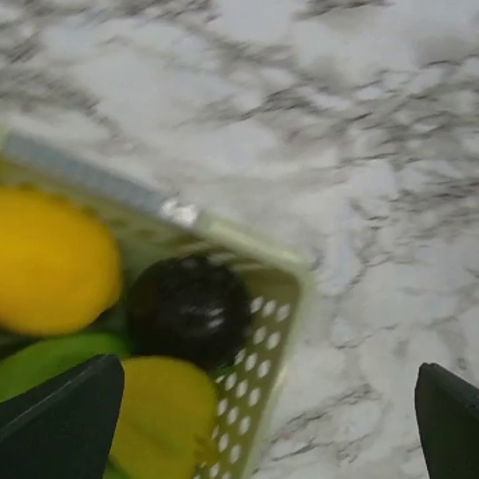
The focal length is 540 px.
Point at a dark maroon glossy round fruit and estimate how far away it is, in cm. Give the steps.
Position in the image: (188, 307)
Edge pixels: (129, 294), (248, 324)
Apparent size = sqrt((248 - 129)**2 + (324 - 294)**2) = 123 px
Real size ~ 6.1 cm
Depth = focal length * real size / apparent size = 540 * 6.1 / 123 = 26.8 cm
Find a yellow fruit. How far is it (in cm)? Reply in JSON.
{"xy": [32, 260], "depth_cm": 22.5}
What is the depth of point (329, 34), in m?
0.339
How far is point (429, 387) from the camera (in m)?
0.133
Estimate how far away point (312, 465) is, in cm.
37.0
